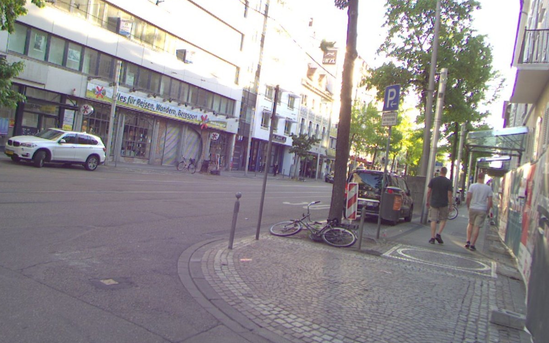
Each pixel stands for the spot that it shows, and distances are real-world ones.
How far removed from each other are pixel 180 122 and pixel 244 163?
46.1 feet

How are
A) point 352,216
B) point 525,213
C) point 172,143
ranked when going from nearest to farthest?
point 525,213 < point 352,216 < point 172,143

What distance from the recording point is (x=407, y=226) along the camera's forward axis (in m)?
16.7

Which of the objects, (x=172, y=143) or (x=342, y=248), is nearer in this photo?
(x=342, y=248)

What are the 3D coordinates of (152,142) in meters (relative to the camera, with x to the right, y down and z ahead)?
(-9.25, -2.08, 33.49)

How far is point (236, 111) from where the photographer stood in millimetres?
43236

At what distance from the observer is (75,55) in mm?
25642

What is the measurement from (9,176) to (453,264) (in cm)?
1246

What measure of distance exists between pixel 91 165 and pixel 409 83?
60.1ft

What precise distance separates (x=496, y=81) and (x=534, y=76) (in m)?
51.1

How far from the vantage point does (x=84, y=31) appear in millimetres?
25717

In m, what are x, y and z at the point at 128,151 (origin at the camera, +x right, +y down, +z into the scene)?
(-12.44, -1.60, 37.58)

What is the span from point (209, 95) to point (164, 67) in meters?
7.96

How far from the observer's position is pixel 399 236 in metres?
12.9

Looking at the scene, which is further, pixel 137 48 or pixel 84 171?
pixel 137 48

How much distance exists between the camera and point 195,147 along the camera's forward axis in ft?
134

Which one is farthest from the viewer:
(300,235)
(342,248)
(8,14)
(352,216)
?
(8,14)

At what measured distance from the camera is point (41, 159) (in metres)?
18.6

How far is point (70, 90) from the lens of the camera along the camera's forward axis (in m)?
25.4

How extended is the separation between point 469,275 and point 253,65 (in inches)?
1590

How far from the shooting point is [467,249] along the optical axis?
11.7 metres

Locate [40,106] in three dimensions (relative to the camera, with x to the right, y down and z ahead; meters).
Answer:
(-14.22, -3.77, 26.11)
